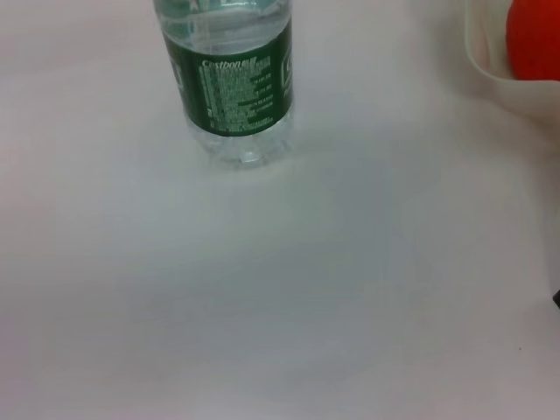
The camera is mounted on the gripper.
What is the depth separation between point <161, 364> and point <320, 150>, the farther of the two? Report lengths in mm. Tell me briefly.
The difference in camera distance, point <320, 150> minus point <161, 364>, is 60 millimeters.

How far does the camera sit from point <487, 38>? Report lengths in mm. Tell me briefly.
Measured from the camera, point <487, 38> is 318 millimeters away.

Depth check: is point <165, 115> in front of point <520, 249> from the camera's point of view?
no

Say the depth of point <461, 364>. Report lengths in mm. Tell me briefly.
Point <461, 364> has a depth from the camera of 230 millimeters.

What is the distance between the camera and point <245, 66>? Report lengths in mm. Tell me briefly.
Along the camera's viewing axis, point <245, 66> is 228 millimeters out.

